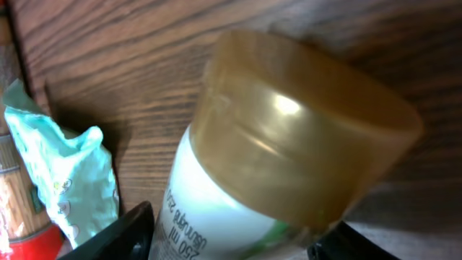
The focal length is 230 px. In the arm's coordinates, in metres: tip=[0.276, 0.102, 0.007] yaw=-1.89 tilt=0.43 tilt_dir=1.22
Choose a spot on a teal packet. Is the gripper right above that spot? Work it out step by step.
Teal packet: pixel (66, 157)
Where the gripper would land: (245, 187)
Offset right in the image: about -0.090 m
Offset up in the image: about 0.008 m
Image right, in the arm's axes = (cos(yaw), sin(yaw)) = (cos(-1.89), sin(-1.89)) = (-0.314, -0.949)
Image up, in the arm's axes = (-sin(yaw), cos(yaw)) = (0.949, -0.314)
Move = offset right * image right + offset up * image up = -0.090 * (-0.314, -0.949) + 0.008 * (0.949, -0.314) = (0.036, 0.083) m
Target = tip + move = (0.276, 0.102) + (0.036, 0.083) = (0.312, 0.185) m
Distance to move = sqrt(0.036^2 + 0.083^2) = 0.090 m
Lined up (within 0.02 m)? 0.090 >= 0.02, so no
